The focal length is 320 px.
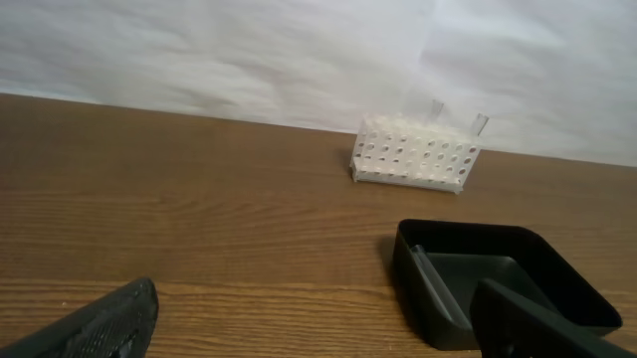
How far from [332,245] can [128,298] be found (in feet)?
0.970

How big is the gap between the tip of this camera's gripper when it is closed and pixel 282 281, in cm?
22.6

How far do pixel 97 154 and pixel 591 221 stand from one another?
765 millimetres

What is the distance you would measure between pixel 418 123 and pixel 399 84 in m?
0.160

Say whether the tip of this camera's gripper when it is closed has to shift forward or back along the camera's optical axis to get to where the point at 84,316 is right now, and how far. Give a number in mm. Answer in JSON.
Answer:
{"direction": "back", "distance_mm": 26}

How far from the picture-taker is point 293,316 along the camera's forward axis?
0.281 meters

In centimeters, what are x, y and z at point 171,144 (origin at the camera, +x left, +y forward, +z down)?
(21.8, 49.8, -5.4)

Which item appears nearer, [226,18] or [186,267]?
[186,267]

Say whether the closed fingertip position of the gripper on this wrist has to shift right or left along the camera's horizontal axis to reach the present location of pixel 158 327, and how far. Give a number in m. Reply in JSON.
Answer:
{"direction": "left", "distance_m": 0.122}

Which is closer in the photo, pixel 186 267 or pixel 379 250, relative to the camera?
pixel 186 267

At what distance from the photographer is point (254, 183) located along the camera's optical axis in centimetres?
44.5

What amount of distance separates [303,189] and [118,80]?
393 mm

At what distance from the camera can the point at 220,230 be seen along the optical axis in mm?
357

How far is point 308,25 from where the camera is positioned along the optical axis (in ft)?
1.779

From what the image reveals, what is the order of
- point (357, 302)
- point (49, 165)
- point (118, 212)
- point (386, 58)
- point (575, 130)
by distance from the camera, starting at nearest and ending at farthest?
point (357, 302), point (118, 212), point (49, 165), point (386, 58), point (575, 130)

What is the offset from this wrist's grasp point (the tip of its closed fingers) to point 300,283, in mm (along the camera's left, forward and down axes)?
(12, 216, 66)

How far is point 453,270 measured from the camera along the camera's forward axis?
0.361m

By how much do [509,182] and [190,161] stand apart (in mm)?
555

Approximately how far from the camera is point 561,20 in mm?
576

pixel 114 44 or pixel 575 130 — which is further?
pixel 575 130

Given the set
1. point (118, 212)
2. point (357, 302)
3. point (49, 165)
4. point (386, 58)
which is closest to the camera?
point (357, 302)

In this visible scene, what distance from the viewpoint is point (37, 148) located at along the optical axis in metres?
0.430

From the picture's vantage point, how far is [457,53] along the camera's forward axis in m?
0.592

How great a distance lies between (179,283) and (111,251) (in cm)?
7.9

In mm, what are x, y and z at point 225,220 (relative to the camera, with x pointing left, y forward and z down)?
(101, 373, 47)

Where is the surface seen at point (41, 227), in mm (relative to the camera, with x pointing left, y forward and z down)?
(270, 317, 47)

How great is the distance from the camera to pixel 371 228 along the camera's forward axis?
1.334 feet
